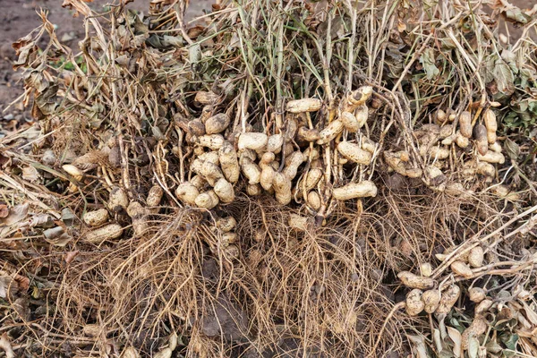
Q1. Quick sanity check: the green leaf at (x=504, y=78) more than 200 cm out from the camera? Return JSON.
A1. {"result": false}

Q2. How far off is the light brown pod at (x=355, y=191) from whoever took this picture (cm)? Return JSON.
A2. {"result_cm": 69.5}

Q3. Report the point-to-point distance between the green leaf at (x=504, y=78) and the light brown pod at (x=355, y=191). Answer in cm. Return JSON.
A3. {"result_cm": 21.6}

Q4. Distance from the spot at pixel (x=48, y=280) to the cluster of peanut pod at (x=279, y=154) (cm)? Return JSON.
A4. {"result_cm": 26.2}

